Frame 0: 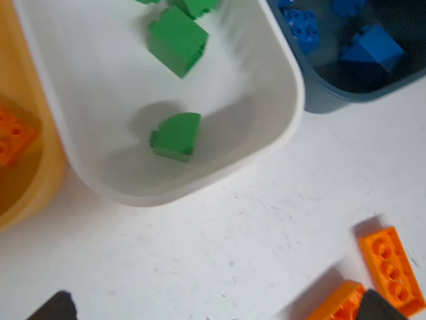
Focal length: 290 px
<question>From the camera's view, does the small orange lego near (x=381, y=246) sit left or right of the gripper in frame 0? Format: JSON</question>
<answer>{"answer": "right"}</answer>
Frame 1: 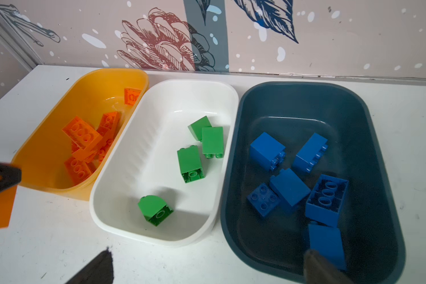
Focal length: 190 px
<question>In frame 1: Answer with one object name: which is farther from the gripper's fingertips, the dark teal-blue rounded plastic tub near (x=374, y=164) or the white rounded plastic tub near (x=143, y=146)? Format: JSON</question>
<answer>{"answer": "white rounded plastic tub"}</answer>
